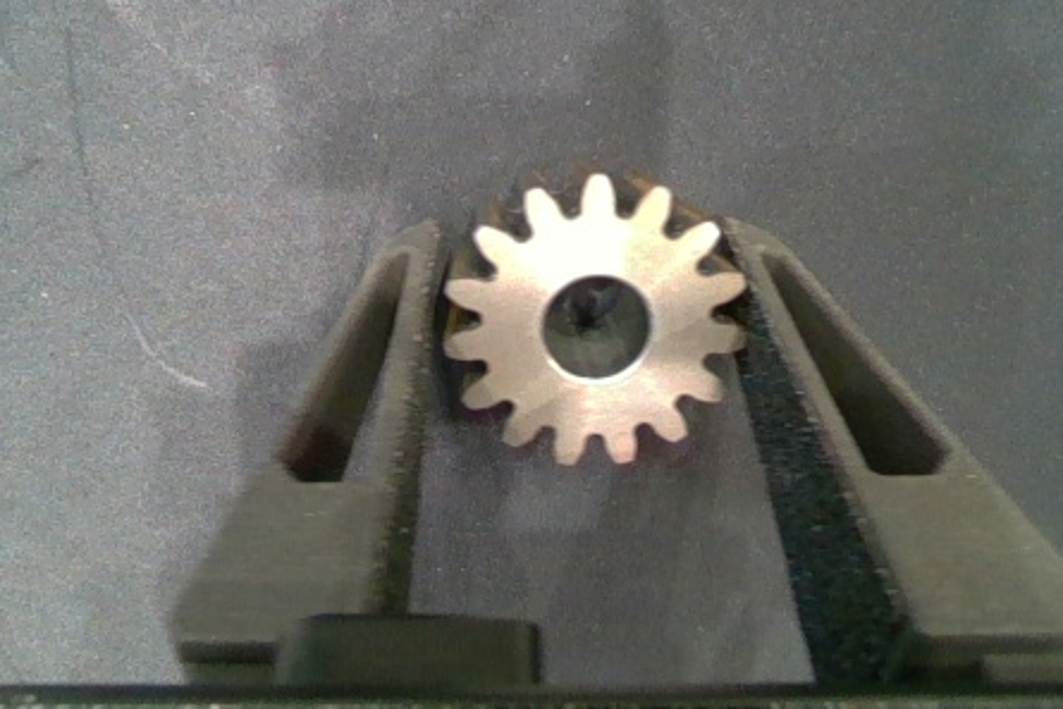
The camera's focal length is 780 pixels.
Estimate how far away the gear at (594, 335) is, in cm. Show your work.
Real size ≈ 3.7 cm
Endpoints: (594, 175), (594, 433)
Size in pixels = 433 − 175 = 258 px
Distance from the camera = focal length × real size ÷ size in pixels = 780 × 3.7 ÷ 258 = 11.2 cm
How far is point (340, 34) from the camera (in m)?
0.120
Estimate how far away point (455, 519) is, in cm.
14.3
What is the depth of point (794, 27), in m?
0.120
